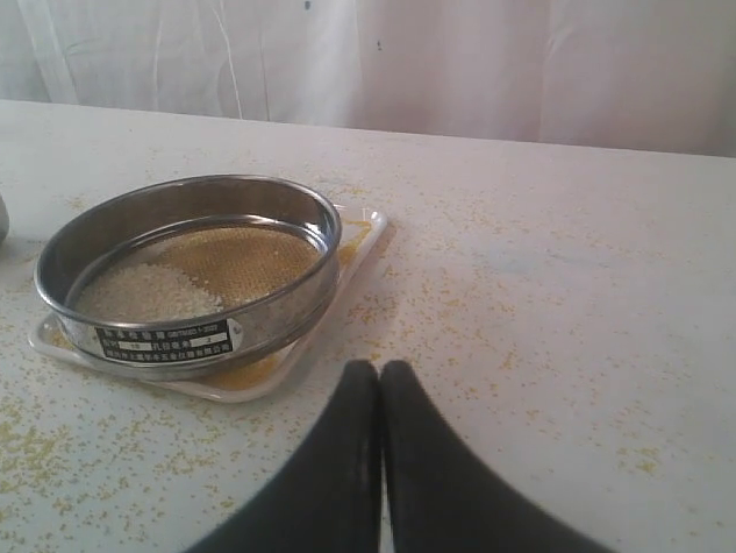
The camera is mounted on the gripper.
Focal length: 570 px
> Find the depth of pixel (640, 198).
Somewhere near 556 mm.
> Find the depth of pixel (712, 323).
Somewhere near 403 mm.
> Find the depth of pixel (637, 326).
Somewhere near 401 mm.
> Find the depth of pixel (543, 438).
Somewhere near 327 mm.
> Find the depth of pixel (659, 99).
Somewhere near 639 mm.
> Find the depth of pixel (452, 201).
Somewhere near 560 mm.
